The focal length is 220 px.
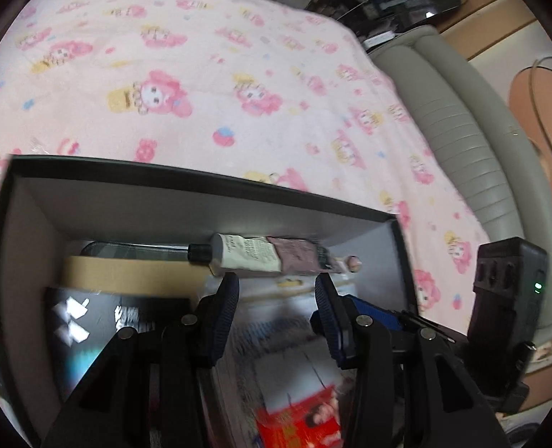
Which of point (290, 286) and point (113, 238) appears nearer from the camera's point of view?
point (113, 238)

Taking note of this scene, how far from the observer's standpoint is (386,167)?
42.2 cm

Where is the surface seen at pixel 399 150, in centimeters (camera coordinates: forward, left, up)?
(44.0, -29.2, 17.3)

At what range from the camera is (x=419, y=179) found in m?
0.421

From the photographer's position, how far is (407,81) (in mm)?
720

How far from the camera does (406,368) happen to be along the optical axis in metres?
0.063

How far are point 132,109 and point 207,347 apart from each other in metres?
0.232

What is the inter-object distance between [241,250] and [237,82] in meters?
0.265

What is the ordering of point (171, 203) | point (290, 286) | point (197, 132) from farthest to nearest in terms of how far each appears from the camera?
point (197, 132), point (290, 286), point (171, 203)

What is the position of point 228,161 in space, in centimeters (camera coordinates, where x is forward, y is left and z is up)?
(22.7, 5.1, 6.7)

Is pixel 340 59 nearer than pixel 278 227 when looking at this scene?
No

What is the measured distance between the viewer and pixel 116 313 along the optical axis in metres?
0.097

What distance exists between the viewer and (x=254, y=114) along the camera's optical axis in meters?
0.276

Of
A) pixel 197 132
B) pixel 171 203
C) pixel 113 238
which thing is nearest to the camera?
pixel 171 203

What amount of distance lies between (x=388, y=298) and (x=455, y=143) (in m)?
0.779

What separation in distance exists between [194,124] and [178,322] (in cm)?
21.1

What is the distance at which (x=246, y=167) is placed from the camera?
0.237 m

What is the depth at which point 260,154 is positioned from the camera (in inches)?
10.08

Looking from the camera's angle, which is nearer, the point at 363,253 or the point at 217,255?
the point at 217,255

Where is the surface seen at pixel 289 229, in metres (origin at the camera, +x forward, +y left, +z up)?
(0.176, -0.011, -0.004)

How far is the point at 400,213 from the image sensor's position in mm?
390

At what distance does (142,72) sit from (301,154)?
0.247 m

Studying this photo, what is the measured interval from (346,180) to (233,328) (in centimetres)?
27.8
